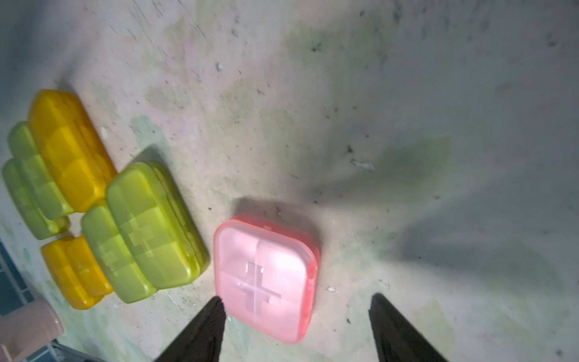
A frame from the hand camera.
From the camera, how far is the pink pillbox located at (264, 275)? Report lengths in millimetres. 127 mm.
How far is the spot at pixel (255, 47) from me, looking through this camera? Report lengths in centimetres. 11.1 cm.
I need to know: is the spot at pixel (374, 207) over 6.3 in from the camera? No.
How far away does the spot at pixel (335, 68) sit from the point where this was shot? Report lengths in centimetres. 9.8 cm.
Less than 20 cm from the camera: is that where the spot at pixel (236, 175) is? Yes.
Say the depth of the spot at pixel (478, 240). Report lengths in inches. 3.7 in.
